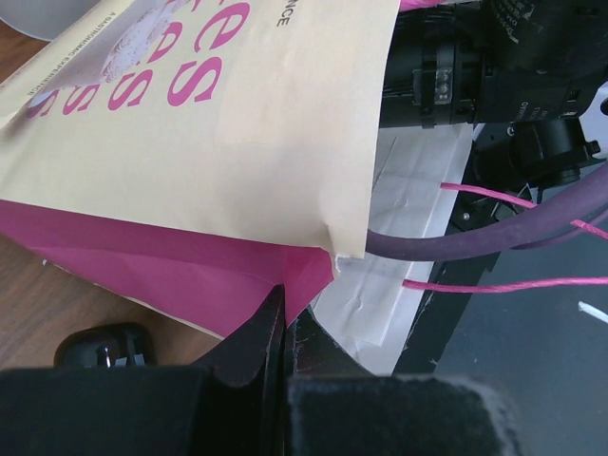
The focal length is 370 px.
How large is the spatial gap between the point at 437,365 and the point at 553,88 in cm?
34.6

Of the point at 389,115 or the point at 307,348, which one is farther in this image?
the point at 389,115

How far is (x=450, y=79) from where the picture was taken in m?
0.165

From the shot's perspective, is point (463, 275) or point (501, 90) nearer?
point (501, 90)

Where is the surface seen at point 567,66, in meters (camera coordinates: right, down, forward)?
(0.098, -0.062, 0.139)

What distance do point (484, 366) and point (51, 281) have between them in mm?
467

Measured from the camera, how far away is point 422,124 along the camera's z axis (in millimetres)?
190

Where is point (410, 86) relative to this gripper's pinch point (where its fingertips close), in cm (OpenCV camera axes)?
(5.5, -9.2, 2.4)

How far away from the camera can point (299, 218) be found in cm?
10.5

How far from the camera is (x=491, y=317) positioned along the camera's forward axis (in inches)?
18.41

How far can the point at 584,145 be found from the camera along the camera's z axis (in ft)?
1.180

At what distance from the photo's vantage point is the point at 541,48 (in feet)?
0.434

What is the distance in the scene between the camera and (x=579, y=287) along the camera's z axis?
541mm

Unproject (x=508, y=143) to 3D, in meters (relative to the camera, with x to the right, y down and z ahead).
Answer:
(0.240, -0.105, 0.445)

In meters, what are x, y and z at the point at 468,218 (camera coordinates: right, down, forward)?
(0.205, -0.016, 0.476)

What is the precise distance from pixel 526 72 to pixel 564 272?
1.626ft

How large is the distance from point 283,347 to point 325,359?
0.044ft

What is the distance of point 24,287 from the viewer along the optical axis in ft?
0.962

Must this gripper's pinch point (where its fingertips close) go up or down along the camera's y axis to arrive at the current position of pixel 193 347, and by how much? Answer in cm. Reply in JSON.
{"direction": "down", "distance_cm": 8.1}

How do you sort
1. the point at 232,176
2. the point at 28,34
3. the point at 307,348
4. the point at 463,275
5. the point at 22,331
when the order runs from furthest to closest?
the point at 463,275
the point at 28,34
the point at 22,331
the point at 232,176
the point at 307,348

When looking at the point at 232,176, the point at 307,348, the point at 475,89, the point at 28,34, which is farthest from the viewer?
the point at 28,34

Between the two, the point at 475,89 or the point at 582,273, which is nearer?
the point at 475,89

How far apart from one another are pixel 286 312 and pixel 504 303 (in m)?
0.457

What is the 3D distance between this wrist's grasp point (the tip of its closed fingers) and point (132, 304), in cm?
23.0

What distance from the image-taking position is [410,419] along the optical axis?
3.1 cm

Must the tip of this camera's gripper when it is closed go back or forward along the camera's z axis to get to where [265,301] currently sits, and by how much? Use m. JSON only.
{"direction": "back", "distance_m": 0.025}

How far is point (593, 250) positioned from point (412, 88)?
569 millimetres
